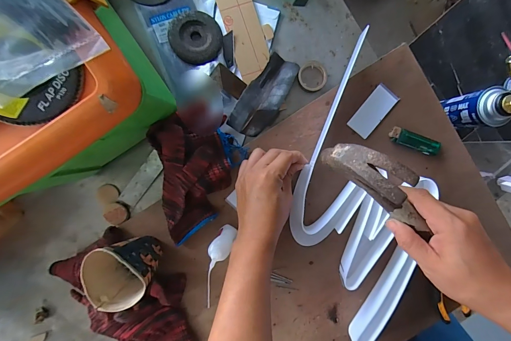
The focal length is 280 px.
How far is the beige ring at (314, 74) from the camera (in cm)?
43.9
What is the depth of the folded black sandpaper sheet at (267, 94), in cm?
43.3
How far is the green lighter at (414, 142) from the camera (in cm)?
44.7
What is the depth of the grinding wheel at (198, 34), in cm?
42.7
